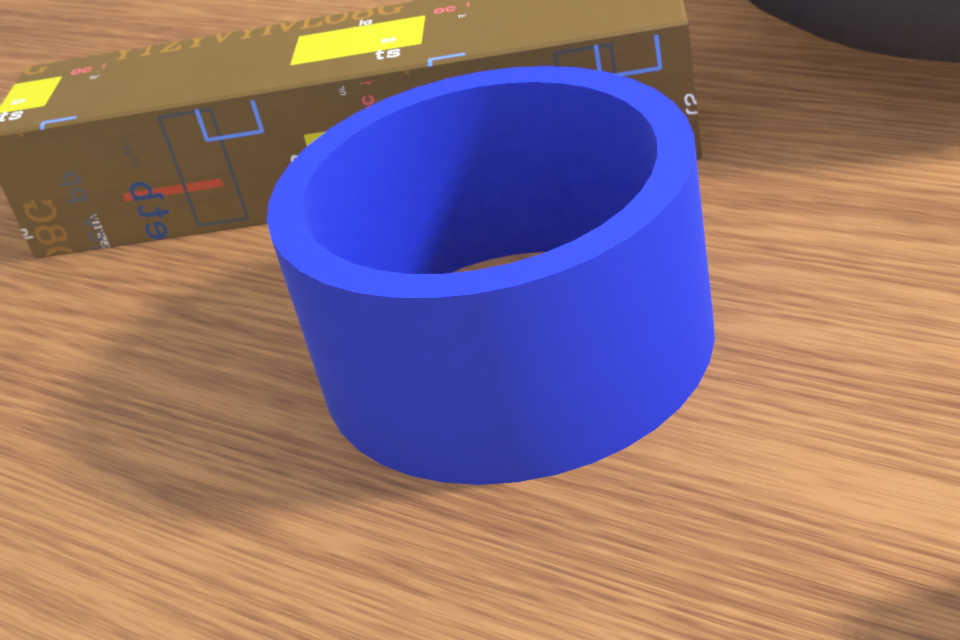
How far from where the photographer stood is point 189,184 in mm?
372

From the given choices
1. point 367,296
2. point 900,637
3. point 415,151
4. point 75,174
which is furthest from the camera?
point 75,174

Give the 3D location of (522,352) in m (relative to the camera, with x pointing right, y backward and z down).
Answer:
(0.008, -0.257, 0.006)

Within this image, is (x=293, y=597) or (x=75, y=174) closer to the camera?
(x=293, y=597)

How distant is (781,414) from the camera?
0.912 feet

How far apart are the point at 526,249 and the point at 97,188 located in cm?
12.3

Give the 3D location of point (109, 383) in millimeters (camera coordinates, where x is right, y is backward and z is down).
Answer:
(-91, -332, 16)

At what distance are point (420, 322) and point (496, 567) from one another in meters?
0.049

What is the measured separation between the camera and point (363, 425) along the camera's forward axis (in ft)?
0.933

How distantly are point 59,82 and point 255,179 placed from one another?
66 millimetres

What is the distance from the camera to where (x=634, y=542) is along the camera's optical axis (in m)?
0.257

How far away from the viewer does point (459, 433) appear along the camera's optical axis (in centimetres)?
27.0

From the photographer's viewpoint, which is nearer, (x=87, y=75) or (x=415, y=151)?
(x=415, y=151)

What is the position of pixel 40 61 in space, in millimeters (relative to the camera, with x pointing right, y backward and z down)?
(-165, -509, -97)

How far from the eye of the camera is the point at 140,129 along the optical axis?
362 mm

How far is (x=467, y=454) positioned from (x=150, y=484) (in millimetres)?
75

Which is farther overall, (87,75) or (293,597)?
(87,75)

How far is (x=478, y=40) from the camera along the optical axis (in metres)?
0.353

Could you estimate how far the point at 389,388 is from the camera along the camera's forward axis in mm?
269

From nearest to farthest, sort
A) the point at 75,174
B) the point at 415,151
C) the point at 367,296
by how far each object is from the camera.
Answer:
1. the point at 367,296
2. the point at 415,151
3. the point at 75,174

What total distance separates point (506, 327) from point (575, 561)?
0.046 metres

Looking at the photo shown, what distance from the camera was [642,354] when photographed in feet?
0.884

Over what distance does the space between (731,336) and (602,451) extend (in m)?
0.046
